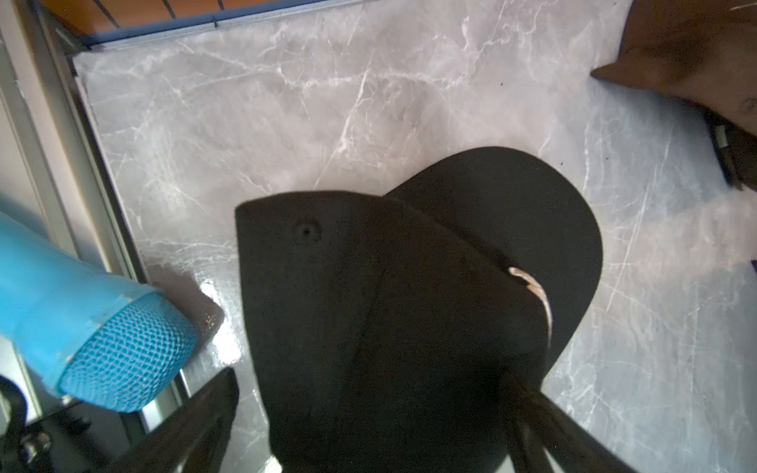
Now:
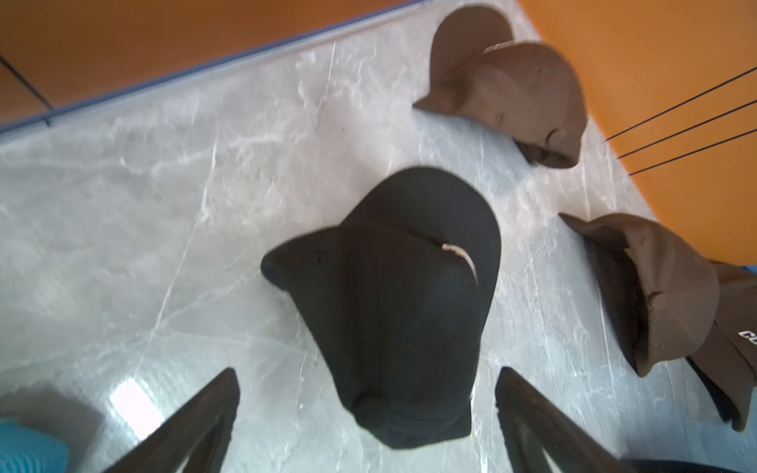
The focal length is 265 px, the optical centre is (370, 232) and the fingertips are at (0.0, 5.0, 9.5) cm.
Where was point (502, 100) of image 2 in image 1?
out of view
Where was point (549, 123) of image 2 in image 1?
out of view
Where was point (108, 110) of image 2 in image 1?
[272, 15]
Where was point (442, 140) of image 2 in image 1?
[618, 125]
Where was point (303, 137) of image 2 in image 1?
[456, 84]
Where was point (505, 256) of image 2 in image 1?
[664, 293]
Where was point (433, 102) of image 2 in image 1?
[625, 72]
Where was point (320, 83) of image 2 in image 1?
[487, 23]
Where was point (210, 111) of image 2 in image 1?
[368, 34]
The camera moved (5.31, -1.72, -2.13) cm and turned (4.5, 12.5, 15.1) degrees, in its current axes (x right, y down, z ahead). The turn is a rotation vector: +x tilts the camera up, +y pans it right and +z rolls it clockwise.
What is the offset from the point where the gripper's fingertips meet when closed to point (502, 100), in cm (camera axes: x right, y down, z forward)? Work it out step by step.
Same point in image 1: out of view, so can't triangulate
Depth by eye ≈ 23.8 cm
Right of the camera ≈ 11.8 cm
Down from the camera ≈ -11.1 cm
From the fingertips = (right, down, depth) - fingertips = (11.8, -11.1, 23.8) - (0.0, 5.0, 9.5) = (11.8, -16.1, 14.3) cm
Between the fingers? no
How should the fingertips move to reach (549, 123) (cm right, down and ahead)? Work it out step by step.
Same point in image 1: out of view, so can't triangulate
Depth by eye ≈ 23.9 cm
Right of the camera ≈ 16.2 cm
Down from the camera ≈ -9.1 cm
From the fingertips = (right, down, depth) - fingertips = (16.2, -9.1, 23.9) - (0.0, 5.0, 9.5) = (16.2, -14.1, 14.4) cm
Between the fingers? no
